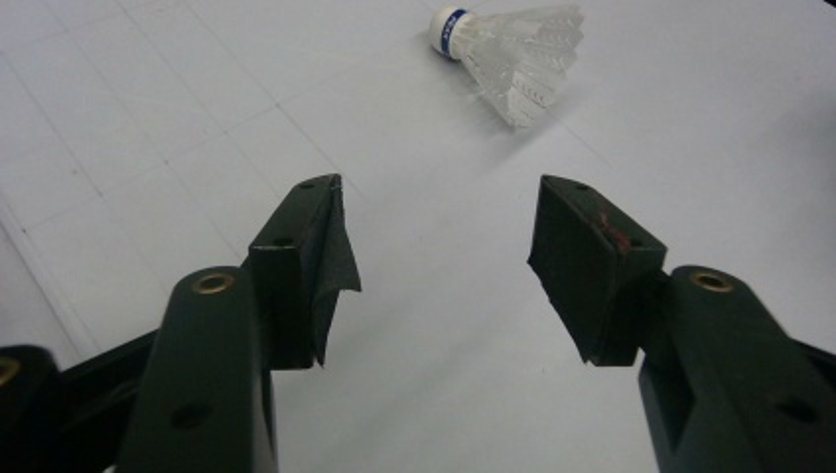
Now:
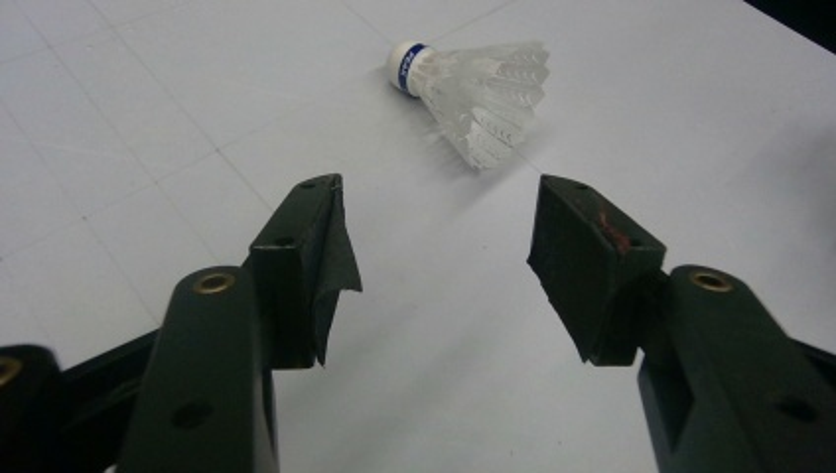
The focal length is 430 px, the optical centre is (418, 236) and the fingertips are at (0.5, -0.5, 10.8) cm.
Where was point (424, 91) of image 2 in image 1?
[465, 54]
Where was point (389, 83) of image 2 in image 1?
[431, 47]
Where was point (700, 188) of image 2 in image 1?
[722, 151]
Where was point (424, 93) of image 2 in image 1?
[465, 56]
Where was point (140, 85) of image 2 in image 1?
[206, 46]
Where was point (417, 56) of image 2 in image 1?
[459, 20]
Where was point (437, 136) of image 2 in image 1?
[476, 97]
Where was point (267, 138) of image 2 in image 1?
[321, 97]
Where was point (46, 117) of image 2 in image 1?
[126, 73]
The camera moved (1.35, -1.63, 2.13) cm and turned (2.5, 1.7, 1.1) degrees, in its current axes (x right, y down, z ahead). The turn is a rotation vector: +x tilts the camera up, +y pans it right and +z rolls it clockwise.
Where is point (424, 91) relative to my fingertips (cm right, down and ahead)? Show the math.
In image 1: (465, 54)
Lens distortion: small
Without the rotation = (465, 54) rotated by (-2.5, -1.7, -1.1) degrees = (448, 75)
Parallax in x = 448 - 424 = 24 px
Pixels from centre = 448 - 418 = 30 px
Depth = (focal length · move right - pixels from centre · move ahead) / parallax = (430 · 1.35 - 30 · 2.13) / 24 = (580.5 - 63.9) / 24 = 516.6 / 24 = 21.5 cm
Right of the camera = (x - centre x) · depth / focal length = (424 - 418) · 21.5 / 430 = 0.3 cm
Down from the camera = (y - centre y) · depth / focal length = (91 - 236) · 21.5 / 430 = -7.2 cm
Offset = (right, down, depth) - fingertips = (0.3, -7.2, 21.5) - (0.5, -0.5, 10.8) = (-0.2, -6.7, 10.7) cm
If I closed now, would that point be between the fingertips? no
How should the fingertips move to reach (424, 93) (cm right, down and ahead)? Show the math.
In image 1: (465, 56)
Lens distortion: small
Without the rotation = (465, 56) rotated by (-2.5, -1.7, -1.1) degrees = (448, 77)
Parallax in x = 448 - 424 = 24 px
Pixels from centre = 448 - 418 = 30 px
Depth = (focal length · move right - pixels from centre · move ahead) / parallax = (430 · 1.35 - 30 · 2.13) / 24 = (580.5 - 63.9) / 24 = 516.6 / 24 = 21.5 cm
Right of the camera = (x - centre x) · depth / focal length = (424 - 418) · 21.5 / 430 = 0.3 cm
Down from the camera = (y - centre y) · depth / focal length = (93 - 236) · 21.5 / 430 = -7.2 cm
Offset = (right, down, depth) - fingertips = (0.3, -7.2, 21.5) - (0.5, -0.5, 10.8) = (-0.2, -6.7, 10.7) cm
If I closed now, would that point be between the fingertips? no
